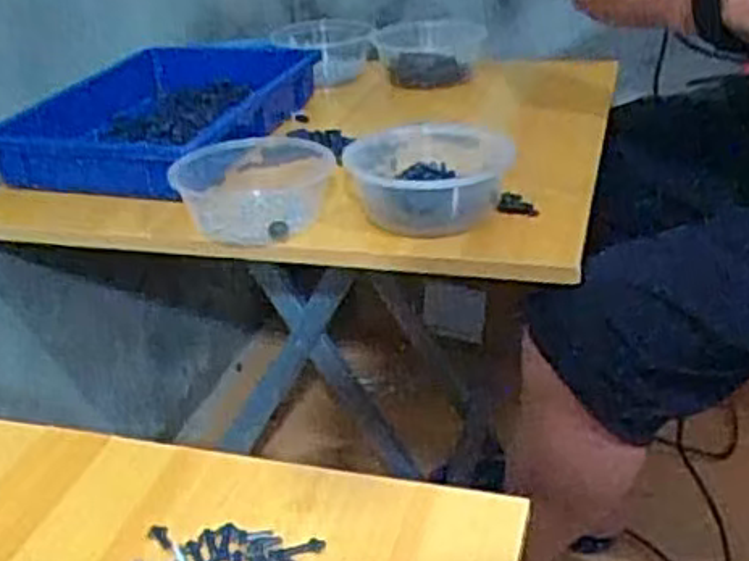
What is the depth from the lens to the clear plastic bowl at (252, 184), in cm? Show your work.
Edges: (169, 183), (335, 160)
Physical span across the line of sight: about 14.7 cm
Apparent span = sqrt((335 - 169)^2 + (183 - 160)^2) = 168 px
Focal length: about 960 px
Distance = focal length * physical span / apparent span = 960 * 14.7 / 168 = 84.0 cm
